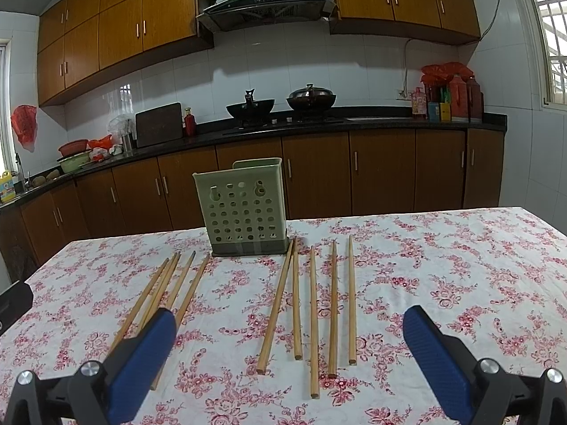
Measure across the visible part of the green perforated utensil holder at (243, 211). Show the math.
True size ≈ 13.0 cm
Edges: (202, 213), (284, 205)
Size in the image = √((284 - 202)² + (213 - 205)²) = 82 px
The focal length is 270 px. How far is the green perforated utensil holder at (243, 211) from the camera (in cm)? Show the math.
Distance from the camera = focal length · true size / size in the image = 270 · 13.0 / 82 = 42.8 cm
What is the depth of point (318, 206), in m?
1.603
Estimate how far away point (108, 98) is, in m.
1.771
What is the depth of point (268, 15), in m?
1.411
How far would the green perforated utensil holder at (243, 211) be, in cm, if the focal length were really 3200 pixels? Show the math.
Distance from the camera = focal length · true size / size in the image = 3200 · 13.0 / 82 = 507.3 cm
